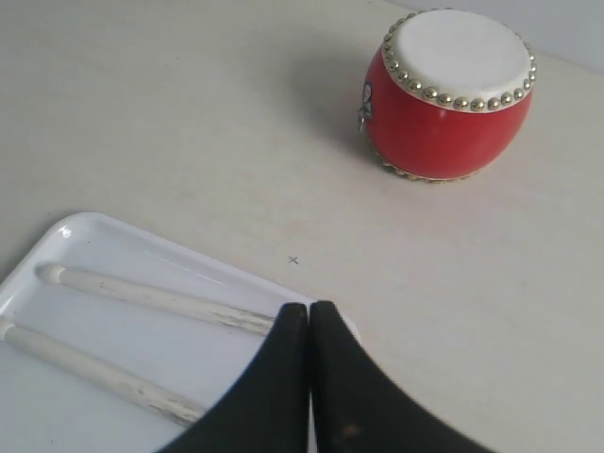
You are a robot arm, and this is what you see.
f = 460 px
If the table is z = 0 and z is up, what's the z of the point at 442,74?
10.4cm.

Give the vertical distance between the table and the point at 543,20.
3.5cm.

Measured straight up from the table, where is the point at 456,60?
10.4cm.

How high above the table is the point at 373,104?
6.2cm.

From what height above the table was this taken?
33.5cm.

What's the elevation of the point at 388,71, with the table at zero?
9.3cm.

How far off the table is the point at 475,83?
10.4cm.

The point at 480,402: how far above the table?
0.0cm.

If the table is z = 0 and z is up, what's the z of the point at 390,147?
3.9cm.

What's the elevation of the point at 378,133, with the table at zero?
4.3cm.

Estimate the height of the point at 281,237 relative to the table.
0.0cm.

